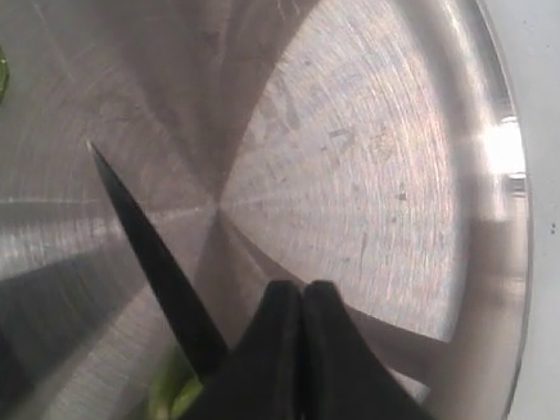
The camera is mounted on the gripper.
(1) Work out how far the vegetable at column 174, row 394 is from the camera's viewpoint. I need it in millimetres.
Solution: 169 millimetres
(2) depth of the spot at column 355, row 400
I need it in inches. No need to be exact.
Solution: 3 inches
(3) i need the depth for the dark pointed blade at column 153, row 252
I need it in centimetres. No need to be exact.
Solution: 17 centimetres
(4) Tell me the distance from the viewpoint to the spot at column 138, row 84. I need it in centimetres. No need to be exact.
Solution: 17 centimetres
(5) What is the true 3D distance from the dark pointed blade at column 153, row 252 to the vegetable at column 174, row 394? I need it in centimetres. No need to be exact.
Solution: 4 centimetres
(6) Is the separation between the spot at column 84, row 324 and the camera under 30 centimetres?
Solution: yes
